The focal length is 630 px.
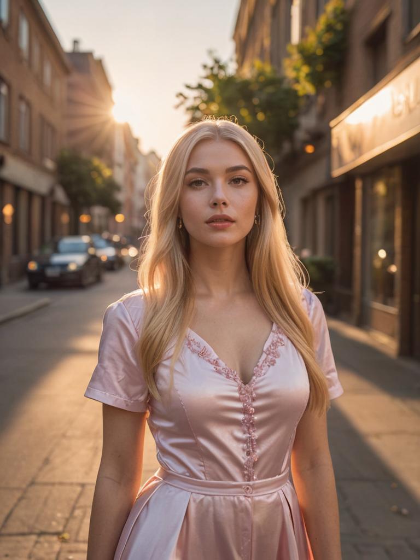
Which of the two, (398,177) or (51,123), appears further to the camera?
(51,123)

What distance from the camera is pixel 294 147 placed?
19812 mm

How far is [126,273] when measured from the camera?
95.0ft

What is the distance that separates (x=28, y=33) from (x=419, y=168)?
73.2ft

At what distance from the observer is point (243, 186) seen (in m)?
1.86

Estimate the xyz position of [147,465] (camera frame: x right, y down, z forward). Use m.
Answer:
(-0.46, 1.36, 4.60)

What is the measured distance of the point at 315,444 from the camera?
184 centimetres

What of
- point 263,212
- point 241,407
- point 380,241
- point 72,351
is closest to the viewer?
point 241,407

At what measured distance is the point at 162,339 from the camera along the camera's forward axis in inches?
67.6

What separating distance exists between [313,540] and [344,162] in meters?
8.62

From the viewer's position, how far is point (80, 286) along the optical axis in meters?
21.2

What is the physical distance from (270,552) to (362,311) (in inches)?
417

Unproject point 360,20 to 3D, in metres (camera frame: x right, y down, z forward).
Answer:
(2.89, -4.99, 12.05)

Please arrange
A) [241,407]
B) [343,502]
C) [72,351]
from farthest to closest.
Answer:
[72,351] → [343,502] → [241,407]

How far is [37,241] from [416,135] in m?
24.1

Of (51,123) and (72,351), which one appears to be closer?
(72,351)

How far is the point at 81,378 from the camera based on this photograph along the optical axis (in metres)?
7.47

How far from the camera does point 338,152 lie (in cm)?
1015

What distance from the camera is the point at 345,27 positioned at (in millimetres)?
12883

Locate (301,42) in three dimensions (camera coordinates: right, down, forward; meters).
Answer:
(1.99, -5.19, 13.69)

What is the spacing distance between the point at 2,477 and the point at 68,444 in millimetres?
752

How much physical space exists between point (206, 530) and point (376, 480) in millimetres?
2994

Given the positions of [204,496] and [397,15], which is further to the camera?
[397,15]
